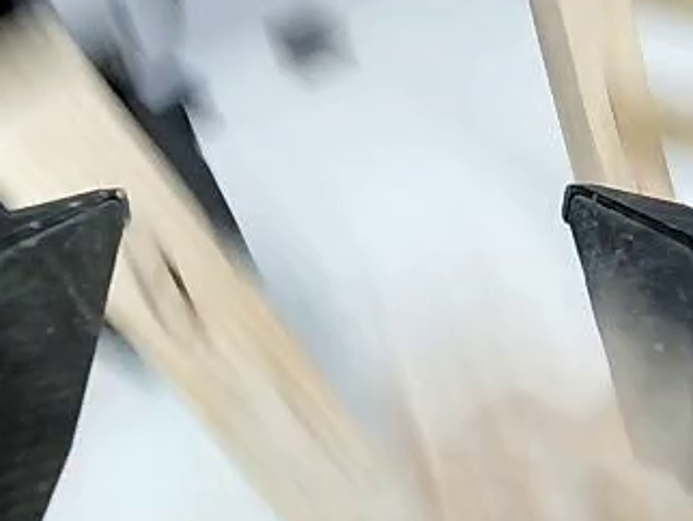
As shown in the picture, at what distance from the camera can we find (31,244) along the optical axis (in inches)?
2.87

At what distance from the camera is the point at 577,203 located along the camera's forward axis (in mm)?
101

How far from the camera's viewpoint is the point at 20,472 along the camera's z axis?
7.3 centimetres

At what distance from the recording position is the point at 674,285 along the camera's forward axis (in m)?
0.073

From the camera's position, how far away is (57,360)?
0.263 feet

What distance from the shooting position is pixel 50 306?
0.258 ft

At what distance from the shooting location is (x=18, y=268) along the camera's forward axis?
70mm

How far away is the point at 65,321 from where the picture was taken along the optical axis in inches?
3.27
